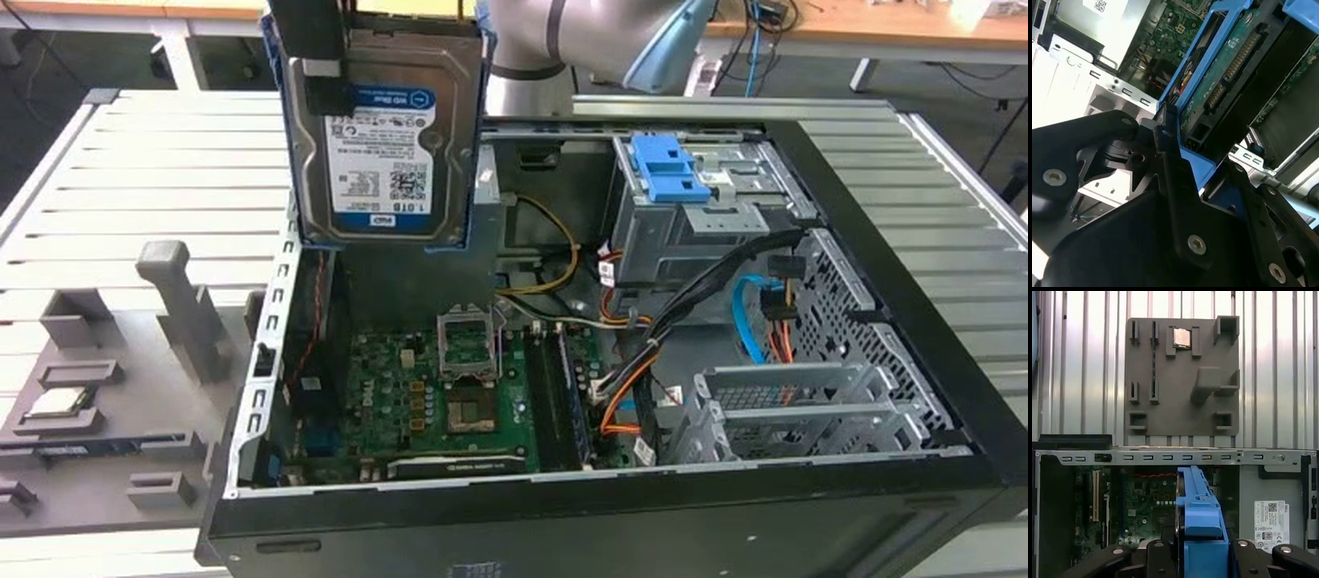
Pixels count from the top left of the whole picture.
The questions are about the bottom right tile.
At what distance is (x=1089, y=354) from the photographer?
44.7 centimetres

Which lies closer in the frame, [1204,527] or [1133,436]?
[1204,527]

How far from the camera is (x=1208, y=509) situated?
0.423 feet

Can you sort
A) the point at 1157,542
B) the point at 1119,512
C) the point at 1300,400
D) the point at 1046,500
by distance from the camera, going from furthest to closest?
the point at 1300,400 → the point at 1119,512 → the point at 1046,500 → the point at 1157,542

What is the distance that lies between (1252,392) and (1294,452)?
21.0 cm

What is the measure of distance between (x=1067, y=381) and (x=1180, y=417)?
0.220 metres

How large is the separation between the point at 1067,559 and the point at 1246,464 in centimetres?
31.9

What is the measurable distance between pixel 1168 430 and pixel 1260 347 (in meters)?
0.237

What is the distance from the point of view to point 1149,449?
0.290 m

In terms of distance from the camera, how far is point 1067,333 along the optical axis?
448mm

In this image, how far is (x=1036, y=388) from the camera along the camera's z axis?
444 millimetres

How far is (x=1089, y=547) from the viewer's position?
415mm

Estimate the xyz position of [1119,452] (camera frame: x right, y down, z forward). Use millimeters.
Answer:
(-63, 21, 267)

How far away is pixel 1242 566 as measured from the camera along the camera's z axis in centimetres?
9.2

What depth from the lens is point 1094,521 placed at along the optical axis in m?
0.407

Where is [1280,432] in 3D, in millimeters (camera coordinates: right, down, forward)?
(200, -5, 445)

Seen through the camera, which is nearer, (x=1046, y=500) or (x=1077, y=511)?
(x=1046, y=500)
